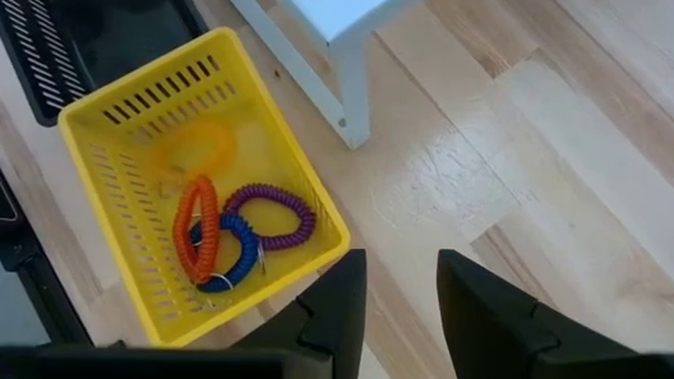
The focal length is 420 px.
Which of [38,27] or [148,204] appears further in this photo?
[38,27]

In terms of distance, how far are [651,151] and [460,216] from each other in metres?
0.139

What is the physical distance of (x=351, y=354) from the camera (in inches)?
2.99

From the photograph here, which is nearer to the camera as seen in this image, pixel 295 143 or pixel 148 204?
pixel 295 143

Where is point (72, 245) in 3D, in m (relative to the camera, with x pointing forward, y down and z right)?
(0.289, 0.038, -0.178)

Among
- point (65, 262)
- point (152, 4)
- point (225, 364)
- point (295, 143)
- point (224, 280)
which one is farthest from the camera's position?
point (152, 4)

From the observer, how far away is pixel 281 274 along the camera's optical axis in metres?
0.268

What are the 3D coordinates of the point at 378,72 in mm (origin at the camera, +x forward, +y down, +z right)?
(299, -84, 30)

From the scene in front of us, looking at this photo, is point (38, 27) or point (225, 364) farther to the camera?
point (38, 27)

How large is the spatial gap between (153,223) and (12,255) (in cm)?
10.4

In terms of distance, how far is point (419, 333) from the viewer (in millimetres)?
254

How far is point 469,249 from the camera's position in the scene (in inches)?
10.35

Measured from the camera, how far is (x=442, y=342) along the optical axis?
25.1cm

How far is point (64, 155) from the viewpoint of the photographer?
12.00 inches

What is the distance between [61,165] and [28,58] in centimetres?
7.2

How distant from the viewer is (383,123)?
289mm

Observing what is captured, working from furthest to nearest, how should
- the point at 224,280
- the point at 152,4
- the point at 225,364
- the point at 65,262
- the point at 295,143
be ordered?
1. the point at 152,4
2. the point at 65,262
3. the point at 224,280
4. the point at 295,143
5. the point at 225,364

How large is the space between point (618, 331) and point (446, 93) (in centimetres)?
18.8

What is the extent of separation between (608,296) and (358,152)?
0.185 metres

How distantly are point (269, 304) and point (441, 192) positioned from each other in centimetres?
13.3

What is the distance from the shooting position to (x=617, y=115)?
27.4 centimetres

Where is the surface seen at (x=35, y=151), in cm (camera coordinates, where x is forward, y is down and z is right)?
(30.7, -2.7, -21.4)

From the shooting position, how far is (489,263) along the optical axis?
0.852 ft
